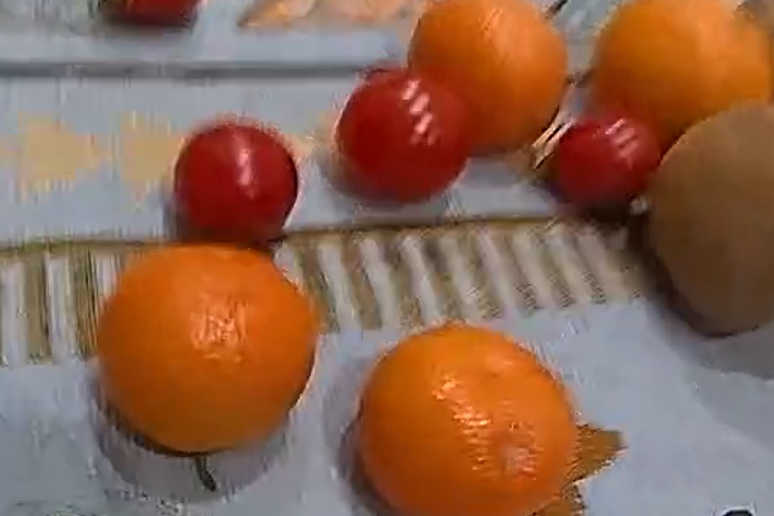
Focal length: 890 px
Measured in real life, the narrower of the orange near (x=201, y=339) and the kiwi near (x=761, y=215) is the orange.
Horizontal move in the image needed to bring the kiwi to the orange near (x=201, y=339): left.
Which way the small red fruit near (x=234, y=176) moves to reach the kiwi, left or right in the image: right.
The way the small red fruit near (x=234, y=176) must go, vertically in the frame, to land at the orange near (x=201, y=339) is down.
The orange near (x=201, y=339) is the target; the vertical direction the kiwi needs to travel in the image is down.
